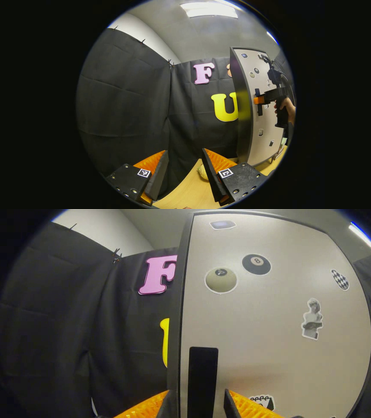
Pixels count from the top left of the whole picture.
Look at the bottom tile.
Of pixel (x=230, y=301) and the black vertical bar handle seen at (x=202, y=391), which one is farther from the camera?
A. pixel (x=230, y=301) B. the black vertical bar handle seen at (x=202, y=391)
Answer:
A.
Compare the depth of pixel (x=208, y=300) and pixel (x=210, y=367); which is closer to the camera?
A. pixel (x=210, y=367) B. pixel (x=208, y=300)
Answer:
A.
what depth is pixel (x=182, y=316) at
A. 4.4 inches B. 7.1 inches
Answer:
B.
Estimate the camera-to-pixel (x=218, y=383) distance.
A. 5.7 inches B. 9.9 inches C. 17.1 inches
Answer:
A.
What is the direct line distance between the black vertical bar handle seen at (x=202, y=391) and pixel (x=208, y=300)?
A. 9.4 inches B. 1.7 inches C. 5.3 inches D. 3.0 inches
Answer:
C.
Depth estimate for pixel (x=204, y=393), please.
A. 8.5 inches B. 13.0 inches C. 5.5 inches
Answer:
C.
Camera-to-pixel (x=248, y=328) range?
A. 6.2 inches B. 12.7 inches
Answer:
A.
